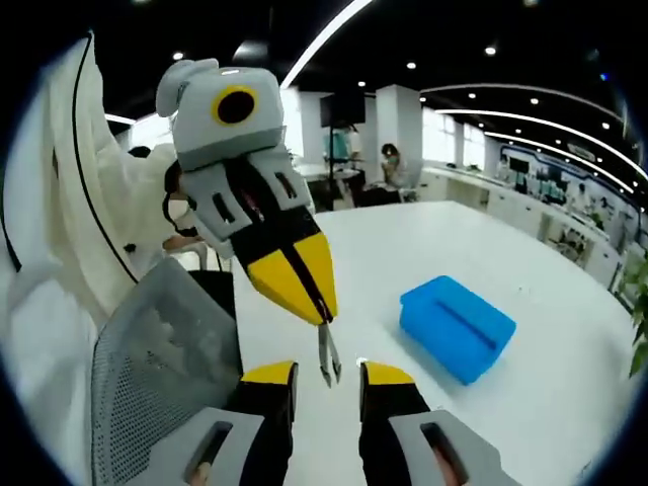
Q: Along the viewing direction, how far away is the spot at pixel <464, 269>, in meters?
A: 0.441
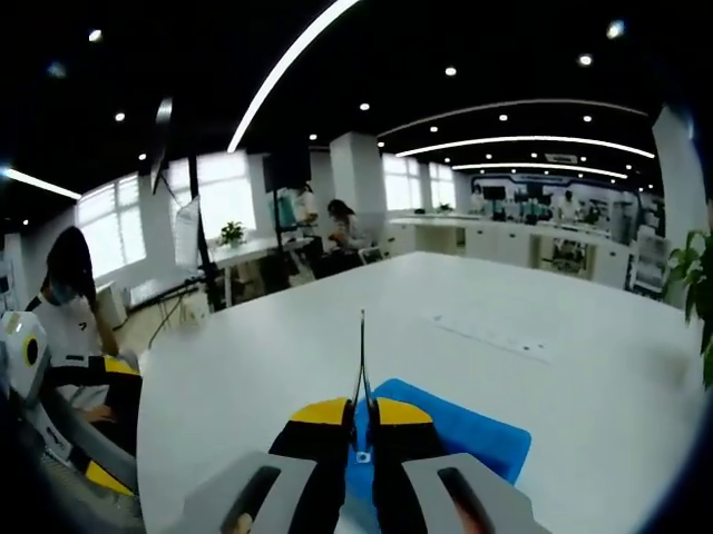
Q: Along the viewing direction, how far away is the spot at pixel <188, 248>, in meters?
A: 0.612
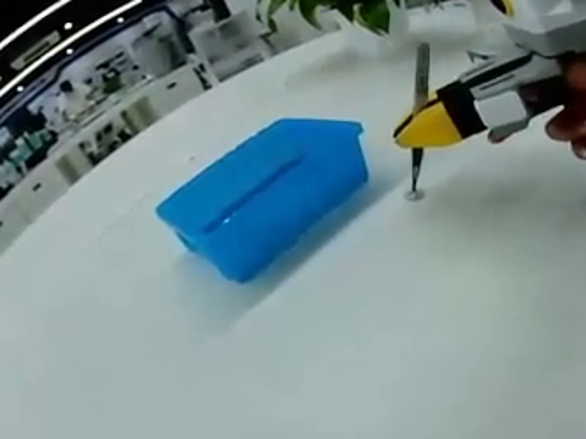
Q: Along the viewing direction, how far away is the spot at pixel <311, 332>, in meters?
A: 0.218
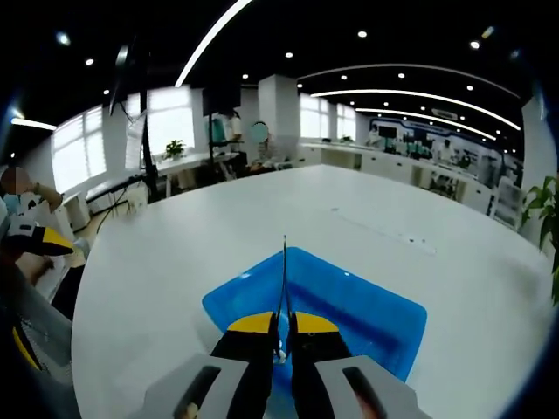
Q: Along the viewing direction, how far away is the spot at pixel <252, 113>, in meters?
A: 4.160
